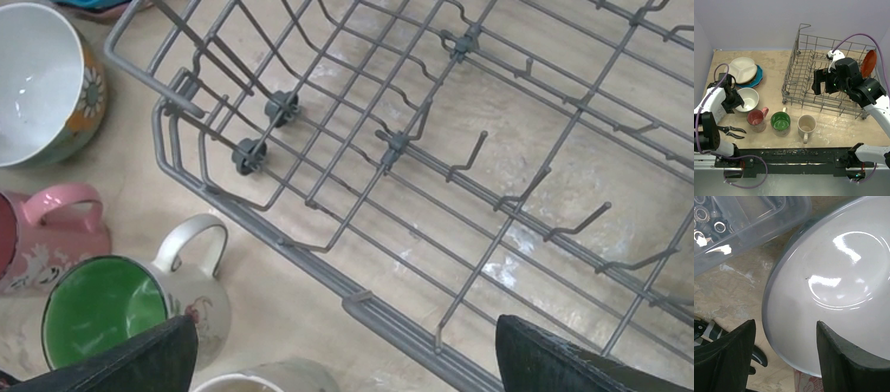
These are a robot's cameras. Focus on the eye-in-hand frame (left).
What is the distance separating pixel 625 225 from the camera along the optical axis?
1.297 ft

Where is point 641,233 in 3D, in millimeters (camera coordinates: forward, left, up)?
(392, -227, -29)

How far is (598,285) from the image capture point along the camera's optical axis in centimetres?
39.3

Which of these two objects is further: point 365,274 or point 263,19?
point 263,19

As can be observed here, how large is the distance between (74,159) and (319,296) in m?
0.29

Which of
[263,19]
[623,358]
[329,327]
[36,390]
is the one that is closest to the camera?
[36,390]

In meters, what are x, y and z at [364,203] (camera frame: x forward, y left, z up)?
(0.441, -0.015, -0.007)

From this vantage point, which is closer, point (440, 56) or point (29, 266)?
point (29, 266)

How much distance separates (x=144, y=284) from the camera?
0.40 m

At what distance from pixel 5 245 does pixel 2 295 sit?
43 mm

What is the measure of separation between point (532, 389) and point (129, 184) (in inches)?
18.34

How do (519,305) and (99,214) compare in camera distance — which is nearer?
(519,305)

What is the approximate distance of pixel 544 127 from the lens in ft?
1.37

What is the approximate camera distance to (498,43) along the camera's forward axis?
1.428 ft

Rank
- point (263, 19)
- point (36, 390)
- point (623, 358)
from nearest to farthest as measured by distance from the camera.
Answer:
point (36, 390) < point (623, 358) < point (263, 19)

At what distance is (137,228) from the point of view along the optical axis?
0.49 metres

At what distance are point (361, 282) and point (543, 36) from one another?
0.848ft

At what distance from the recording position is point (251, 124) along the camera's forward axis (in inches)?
17.82

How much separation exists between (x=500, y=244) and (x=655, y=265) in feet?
0.38

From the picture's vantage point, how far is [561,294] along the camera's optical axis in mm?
398

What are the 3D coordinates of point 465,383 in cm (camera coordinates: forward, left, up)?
(27.7, -6.4, -10.2)

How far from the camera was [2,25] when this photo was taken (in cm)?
48.8

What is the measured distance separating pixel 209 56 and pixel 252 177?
0.16 metres
